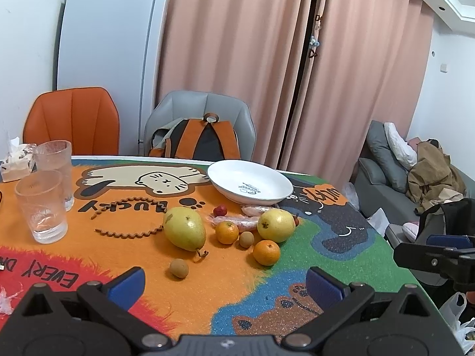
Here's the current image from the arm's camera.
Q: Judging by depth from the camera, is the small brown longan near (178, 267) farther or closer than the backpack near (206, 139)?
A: Closer
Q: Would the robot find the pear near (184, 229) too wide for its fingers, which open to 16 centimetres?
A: Nope
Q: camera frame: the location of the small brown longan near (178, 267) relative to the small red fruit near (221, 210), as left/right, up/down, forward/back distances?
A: Left 5.5 centimetres / down 8.0 centimetres / back 14.1 centimetres
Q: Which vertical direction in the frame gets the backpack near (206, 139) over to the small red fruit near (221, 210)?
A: Down
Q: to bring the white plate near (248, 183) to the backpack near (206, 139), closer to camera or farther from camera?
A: Farther
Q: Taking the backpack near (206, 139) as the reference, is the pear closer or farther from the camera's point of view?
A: Closer
